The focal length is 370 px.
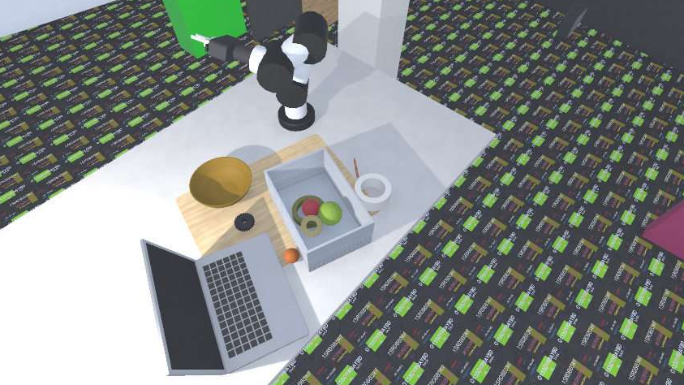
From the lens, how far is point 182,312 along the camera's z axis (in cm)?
83.7

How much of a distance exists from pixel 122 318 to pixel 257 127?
0.74 m

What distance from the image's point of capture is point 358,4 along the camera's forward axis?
2.14 meters

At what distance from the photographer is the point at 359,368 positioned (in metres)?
1.70

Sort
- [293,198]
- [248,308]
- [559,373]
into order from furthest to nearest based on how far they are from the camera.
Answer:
[559,373]
[293,198]
[248,308]

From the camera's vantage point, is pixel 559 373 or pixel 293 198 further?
pixel 559 373

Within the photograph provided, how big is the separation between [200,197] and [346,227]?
0.46 meters

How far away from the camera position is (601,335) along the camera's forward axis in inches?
71.09

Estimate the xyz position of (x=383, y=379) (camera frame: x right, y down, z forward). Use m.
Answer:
(0.187, 0.854, 1.674)

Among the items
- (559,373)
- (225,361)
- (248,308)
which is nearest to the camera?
(225,361)

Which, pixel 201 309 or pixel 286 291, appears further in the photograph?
pixel 286 291

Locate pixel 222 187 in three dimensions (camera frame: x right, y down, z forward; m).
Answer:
(-0.386, -0.017, 1.179)

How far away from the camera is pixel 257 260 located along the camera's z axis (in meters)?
1.03

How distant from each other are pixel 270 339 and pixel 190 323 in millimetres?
196

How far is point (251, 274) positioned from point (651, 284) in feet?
6.95

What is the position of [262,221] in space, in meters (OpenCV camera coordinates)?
(-0.243, 0.088, 1.114)

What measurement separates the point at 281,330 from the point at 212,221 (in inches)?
15.86

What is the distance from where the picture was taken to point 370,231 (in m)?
1.01

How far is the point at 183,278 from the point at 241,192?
0.34 meters

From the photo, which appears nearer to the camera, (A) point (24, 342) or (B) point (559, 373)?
(A) point (24, 342)

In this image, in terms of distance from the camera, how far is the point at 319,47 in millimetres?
1062

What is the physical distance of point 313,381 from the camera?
1664 mm

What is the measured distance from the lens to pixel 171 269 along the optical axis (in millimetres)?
893
